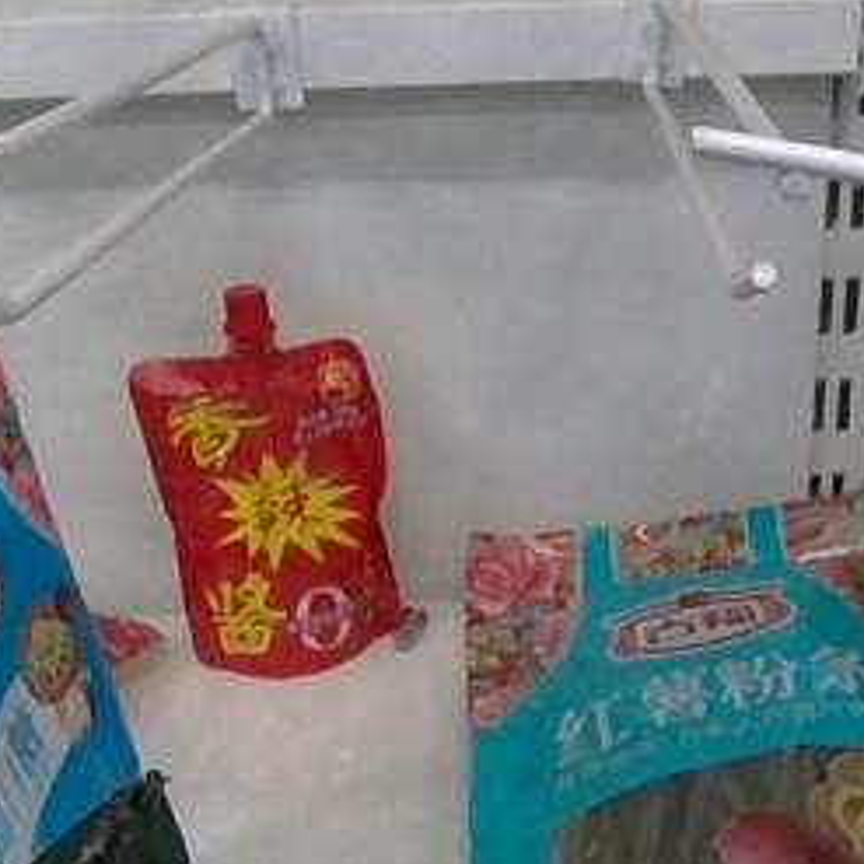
The range from the camera to the red pouch at (267, 449) is 59.1 cm.
Edge to edge, the red pouch at (267, 449) spans 9.4 cm.
